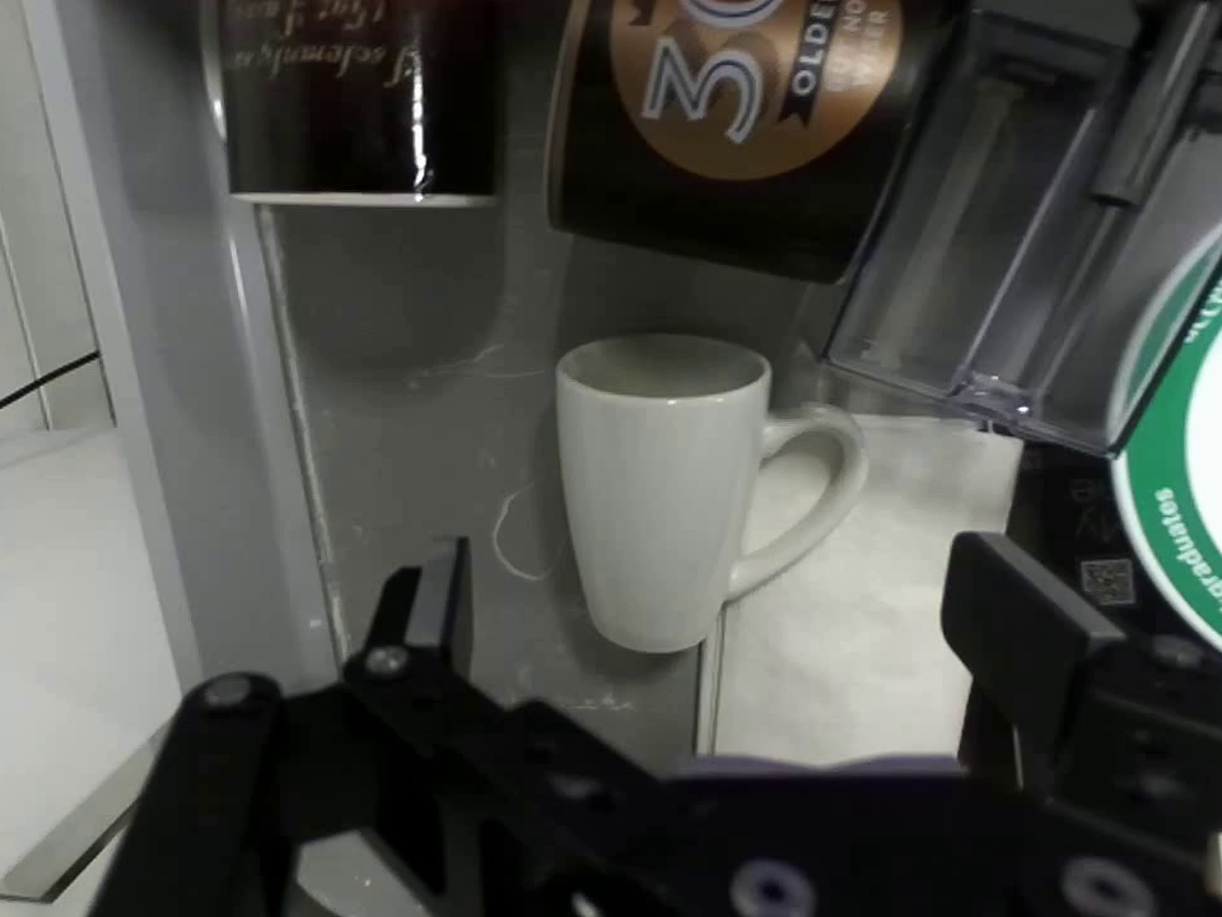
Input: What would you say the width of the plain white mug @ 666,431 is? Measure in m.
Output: 0.102 m
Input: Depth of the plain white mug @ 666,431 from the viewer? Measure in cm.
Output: 26.8 cm
